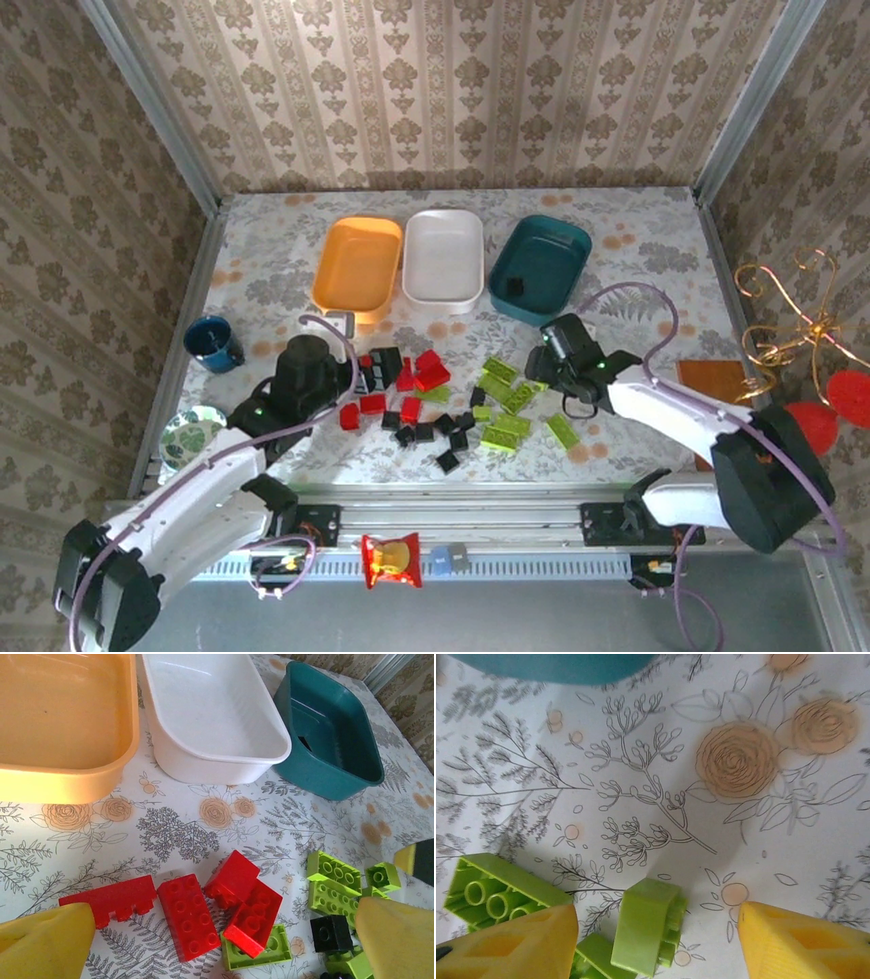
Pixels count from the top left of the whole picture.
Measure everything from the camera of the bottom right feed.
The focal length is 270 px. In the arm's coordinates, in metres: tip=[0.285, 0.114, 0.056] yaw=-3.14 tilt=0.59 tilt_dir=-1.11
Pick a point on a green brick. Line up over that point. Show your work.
Green brick: pixel (648, 925)
Going straight down, the gripper lands at: (667, 907)
Gap right in the picture ≈ -0.007 m
Gap up in the picture ≈ -0.007 m
Picture right, in the arm's axes = (cos(yaw), sin(yaw)) = (cos(-3.14), sin(-3.14)) = (-1.000, -0.002)
Picture up, in the arm's axes = (-sin(yaw), cos(yaw)) = (0.002, -1.000)
Move = gap right × picture right + gap up × picture up = -0.007 × (-1.000, -0.002) + (-0.007) × (0.002, -1.000) = (0.007, 0.007) m
Goal = tip + move = (0.285, 0.114) + (0.007, 0.007) = (0.292, 0.121) m
Distance to move = √(0.007² + 0.007²) = 0.010 m
Lined up to begin with (within 0.02 m)? 0.010 < 0.02, so yes
